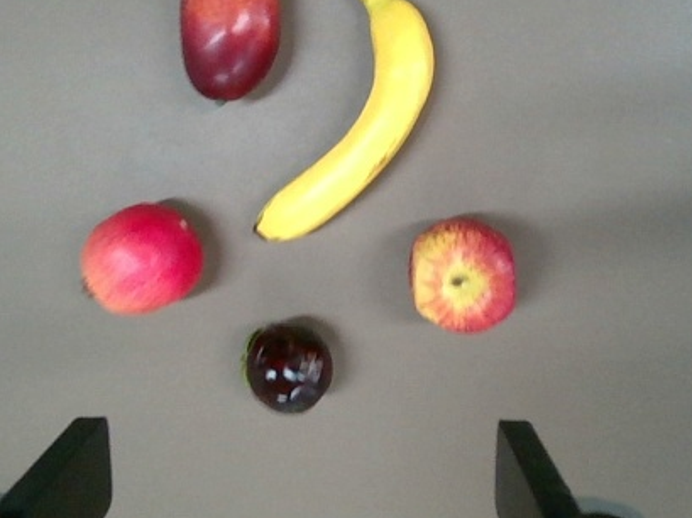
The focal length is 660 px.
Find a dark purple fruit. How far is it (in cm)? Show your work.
Location: (290, 366)
Opposite edges: (289, 325), (289, 413)
Size in the image = 413 - 325 = 88 px
True size ~ 5.9 cm
Distance from the camera = focal length * true size / size in the image = 660 * 5.9 / 88 = 44.3 cm
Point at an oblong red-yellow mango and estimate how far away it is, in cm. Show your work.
Location: (232, 2)
Opposite edges: (180, 5), (281, 5)
Size in the image = 281 - 180 = 101 px
True size ~ 6.4 cm
Distance from the camera = focal length * true size / size in the image = 660 * 6.4 / 101 = 41.8 cm
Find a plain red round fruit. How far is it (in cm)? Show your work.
Location: (144, 258)
Opposite edges: (83, 278), (201, 239)
Size in the image = sqrt((201 - 83)**2 + (278 - 239)**2) = 124 px
True size ~ 8.1 cm
Distance from the camera = focal length * true size / size in the image = 660 * 8.1 / 124 = 43.1 cm
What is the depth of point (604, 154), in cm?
43.4
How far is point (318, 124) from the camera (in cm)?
46.3
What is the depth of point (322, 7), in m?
0.451
